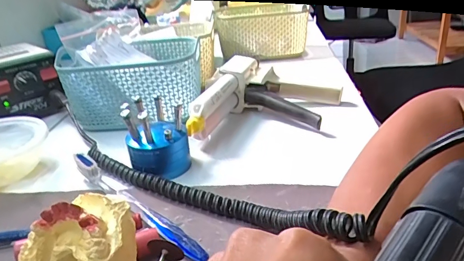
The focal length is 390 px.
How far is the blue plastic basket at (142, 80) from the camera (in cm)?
50.6
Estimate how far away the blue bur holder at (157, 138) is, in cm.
37.5
